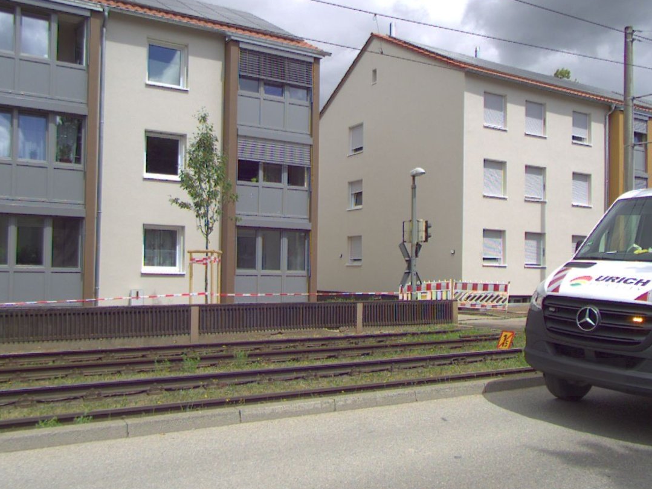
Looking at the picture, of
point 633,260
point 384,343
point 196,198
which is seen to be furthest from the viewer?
point 196,198

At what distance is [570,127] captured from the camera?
89.4 ft

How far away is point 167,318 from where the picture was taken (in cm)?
1147

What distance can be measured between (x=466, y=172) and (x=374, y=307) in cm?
1112

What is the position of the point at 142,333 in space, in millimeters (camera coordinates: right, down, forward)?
(-3530, 1652, 11159)

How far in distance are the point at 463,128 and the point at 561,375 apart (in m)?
19.0

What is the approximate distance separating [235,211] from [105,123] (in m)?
4.42

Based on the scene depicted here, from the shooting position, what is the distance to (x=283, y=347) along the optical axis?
32.9 feet

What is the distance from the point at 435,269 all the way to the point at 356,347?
13.9 m

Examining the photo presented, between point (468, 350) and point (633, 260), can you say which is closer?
point (633, 260)

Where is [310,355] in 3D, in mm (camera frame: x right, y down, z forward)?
(-276, 1777, 9877)

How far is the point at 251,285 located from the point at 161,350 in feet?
25.8

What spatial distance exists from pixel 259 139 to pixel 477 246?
10.1 m

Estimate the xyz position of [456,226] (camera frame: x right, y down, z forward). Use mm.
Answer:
(4990, -675, 23427)

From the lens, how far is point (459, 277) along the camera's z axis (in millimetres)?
22474

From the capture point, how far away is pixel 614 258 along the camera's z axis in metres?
5.96

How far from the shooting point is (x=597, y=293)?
17.8 ft

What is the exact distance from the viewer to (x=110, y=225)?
640 inches

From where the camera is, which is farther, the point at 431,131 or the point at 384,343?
the point at 431,131

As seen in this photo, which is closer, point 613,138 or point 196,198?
point 196,198

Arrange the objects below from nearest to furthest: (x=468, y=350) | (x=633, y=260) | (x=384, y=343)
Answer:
(x=633, y=260) → (x=468, y=350) → (x=384, y=343)

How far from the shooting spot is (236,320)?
12263 mm

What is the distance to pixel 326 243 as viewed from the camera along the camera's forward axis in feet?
103
